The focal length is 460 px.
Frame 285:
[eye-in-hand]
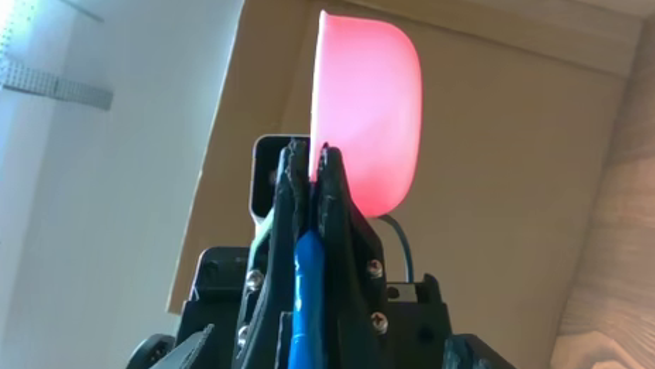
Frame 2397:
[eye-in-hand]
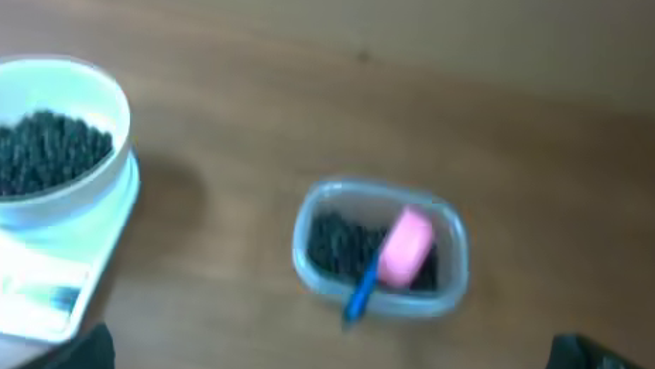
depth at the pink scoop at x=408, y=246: 1.3 feet
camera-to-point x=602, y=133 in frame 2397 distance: 2.2 feet
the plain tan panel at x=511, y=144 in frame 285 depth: 2.7 feet
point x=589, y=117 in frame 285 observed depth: 2.7 feet
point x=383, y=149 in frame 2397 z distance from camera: 1.9 feet
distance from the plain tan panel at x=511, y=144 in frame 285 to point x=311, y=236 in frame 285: 2.6 feet
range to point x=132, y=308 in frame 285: 7.4 feet
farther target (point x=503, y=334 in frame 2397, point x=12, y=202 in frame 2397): point x=503, y=334 in frame 2397
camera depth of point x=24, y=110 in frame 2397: 1.5 feet
